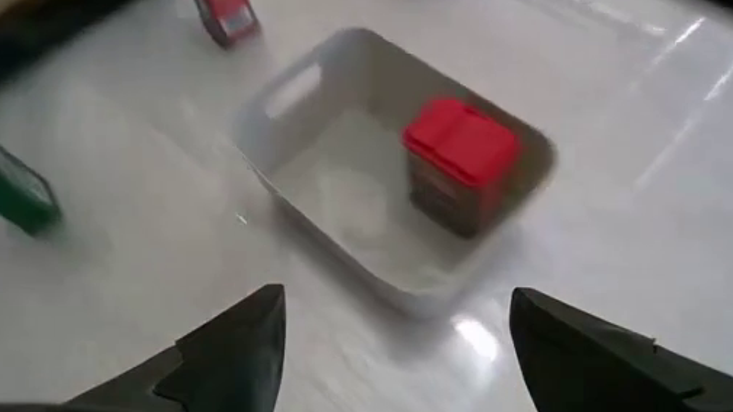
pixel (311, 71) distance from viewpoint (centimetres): 36.9
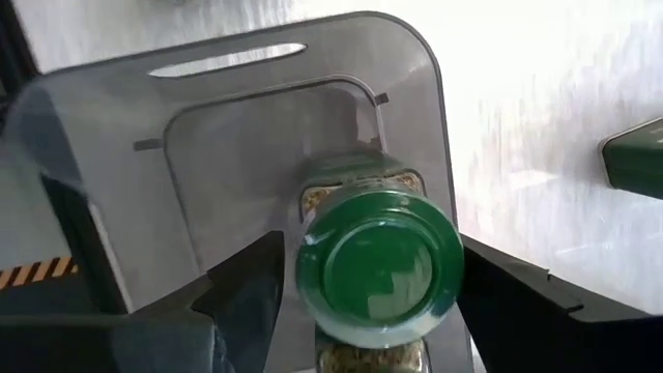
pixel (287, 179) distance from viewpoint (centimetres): 19.4
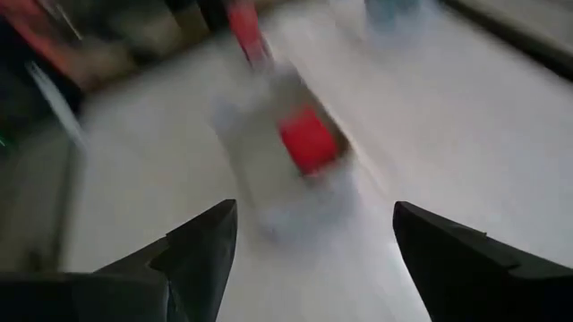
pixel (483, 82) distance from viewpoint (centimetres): 38.8
